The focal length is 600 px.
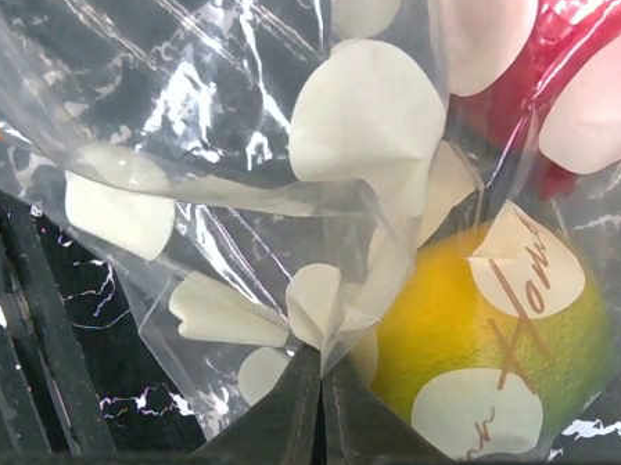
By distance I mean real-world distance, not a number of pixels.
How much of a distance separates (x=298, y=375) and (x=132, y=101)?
0.244ft

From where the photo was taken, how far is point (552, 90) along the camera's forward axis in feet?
0.493

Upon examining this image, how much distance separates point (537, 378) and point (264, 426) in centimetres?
6.5

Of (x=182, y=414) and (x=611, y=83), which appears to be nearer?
(x=611, y=83)

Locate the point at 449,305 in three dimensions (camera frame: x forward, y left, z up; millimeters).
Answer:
(127, -30, -16)

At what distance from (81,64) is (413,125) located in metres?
0.081

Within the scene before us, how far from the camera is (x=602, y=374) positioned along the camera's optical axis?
0.134 meters

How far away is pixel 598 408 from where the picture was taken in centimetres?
18.7

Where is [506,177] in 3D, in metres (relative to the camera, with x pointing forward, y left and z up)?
(0.162, -0.053, 0.015)

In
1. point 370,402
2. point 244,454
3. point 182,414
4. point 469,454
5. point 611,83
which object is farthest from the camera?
point 182,414

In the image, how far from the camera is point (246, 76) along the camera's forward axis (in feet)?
0.437

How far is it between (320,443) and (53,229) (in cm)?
19.1

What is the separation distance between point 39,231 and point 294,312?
0.551 ft

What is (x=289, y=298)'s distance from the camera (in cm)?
13.0

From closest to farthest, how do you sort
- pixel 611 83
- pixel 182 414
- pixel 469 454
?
1. pixel 469 454
2. pixel 611 83
3. pixel 182 414

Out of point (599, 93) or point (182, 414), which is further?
point (182, 414)

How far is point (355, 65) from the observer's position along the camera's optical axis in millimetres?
121

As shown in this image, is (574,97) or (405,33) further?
(574,97)

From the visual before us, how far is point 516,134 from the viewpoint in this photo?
0.515 ft

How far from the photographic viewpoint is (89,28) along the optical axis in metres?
0.145

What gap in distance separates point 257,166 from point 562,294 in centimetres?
7.1

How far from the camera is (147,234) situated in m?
0.142

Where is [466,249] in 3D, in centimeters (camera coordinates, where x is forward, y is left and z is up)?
(13.0, -3.4, -0.4)
